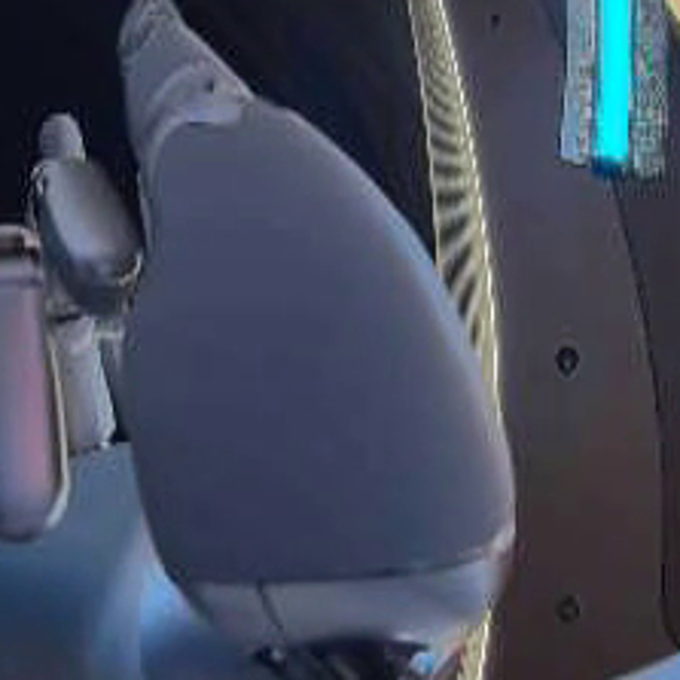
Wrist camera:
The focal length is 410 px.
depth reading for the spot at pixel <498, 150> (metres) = 1.9
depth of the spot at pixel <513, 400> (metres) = 1.6
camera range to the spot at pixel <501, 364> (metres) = 1.7
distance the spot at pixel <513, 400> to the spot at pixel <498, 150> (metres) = 0.9
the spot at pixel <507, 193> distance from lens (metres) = 1.8
